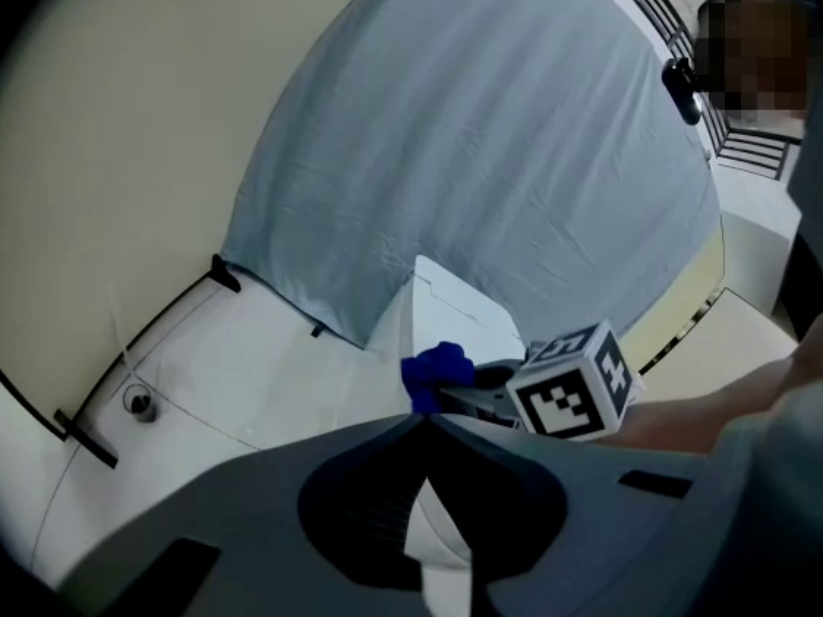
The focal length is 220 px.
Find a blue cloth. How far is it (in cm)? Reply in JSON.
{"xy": [434, 371], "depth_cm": 26.6}
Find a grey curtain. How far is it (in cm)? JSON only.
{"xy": [473, 144], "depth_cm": 60.8}
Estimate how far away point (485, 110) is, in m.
0.557
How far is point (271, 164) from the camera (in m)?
0.605
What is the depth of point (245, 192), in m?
0.615
